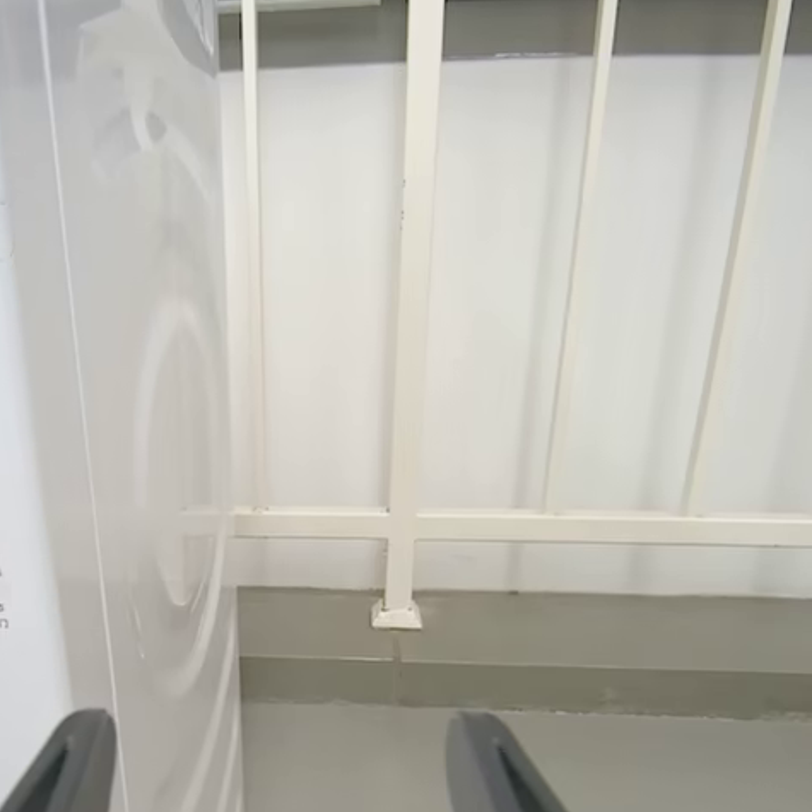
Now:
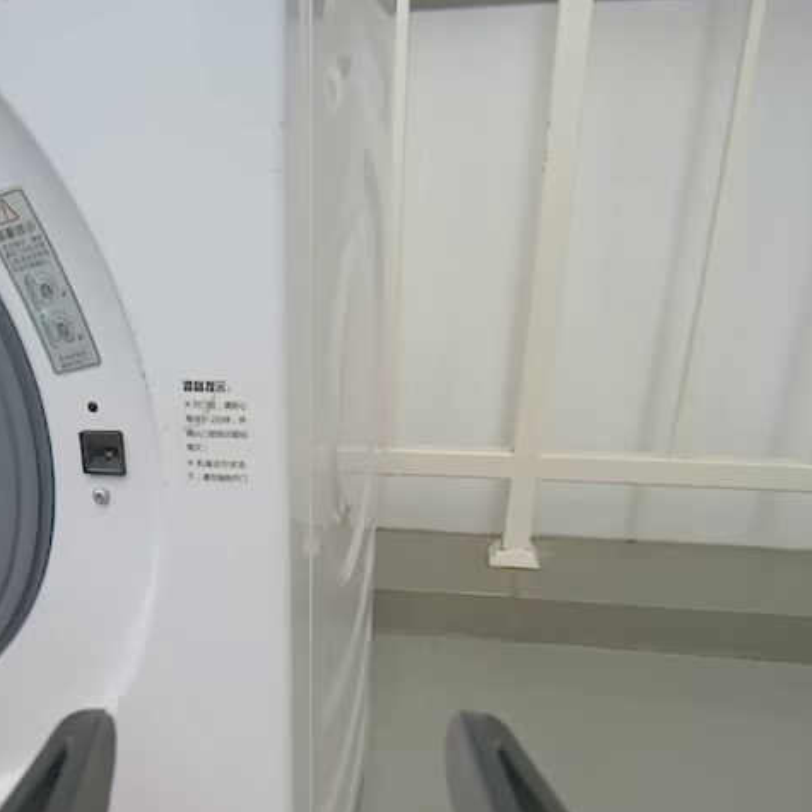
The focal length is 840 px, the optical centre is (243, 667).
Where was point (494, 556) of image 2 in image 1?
[377, 617]
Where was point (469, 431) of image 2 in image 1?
[345, 490]
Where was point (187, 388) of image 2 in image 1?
out of view
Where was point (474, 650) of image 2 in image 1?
[359, 717]
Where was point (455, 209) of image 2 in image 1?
[317, 267]
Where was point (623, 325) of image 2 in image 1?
[491, 381]
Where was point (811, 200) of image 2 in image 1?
[665, 257]
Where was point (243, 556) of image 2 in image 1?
[14, 712]
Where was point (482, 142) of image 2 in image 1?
[341, 200]
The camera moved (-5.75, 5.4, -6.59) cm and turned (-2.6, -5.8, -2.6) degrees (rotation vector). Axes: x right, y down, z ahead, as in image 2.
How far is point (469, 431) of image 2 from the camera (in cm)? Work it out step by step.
Same point in image 1: (345, 490)
Lens distortion: small
Corrected for the turn = (345, 490) rotated by (2.6, 5.8, 2.6) degrees = (443, 453)
Disparity in x = 443 - 469 = -26 px
Pixels from centre = 443 - 243 = 200 px
Depth = (focal length × move right - pixels from centre × move ahead) / disparity = (840 × (-5.75) - 200 × (-6.59)) / (-26) = (-4830 - (-1318)) / (-26) = -3512 / (-26) = 135.1 cm
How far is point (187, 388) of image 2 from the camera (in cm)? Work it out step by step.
Same point in image 1: out of view, so can't triangulate
Depth by eye ≈ 38.1 cm
